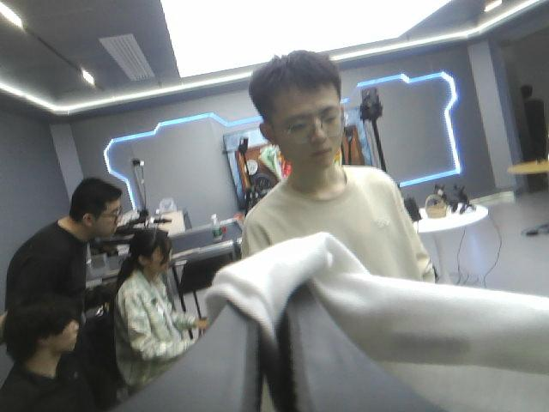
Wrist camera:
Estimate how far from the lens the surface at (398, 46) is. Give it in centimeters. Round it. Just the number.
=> 500
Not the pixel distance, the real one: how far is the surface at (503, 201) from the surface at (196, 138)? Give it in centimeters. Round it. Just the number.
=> 382
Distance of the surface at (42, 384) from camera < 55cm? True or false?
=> false
